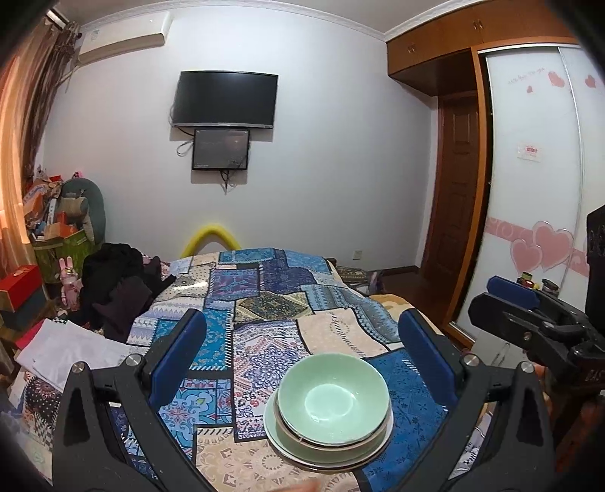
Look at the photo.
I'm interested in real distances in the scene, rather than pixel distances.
From point (182, 396), how far is point (115, 209)?
=> I'd say 1.63 m.
Find a patchwork bedspread and give the pixel.
=> (265, 303)
Find the smaller screen. Give the pixel, then the depth in m.
=> (221, 148), 1.41 m
Tell me the distance from the viewpoint to the pale green bowl.
=> The pale green bowl sits about 0.28 m away.
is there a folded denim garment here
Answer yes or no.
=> no
From the camera, how far is point (452, 210)?
=> Its depth is about 1.93 m.
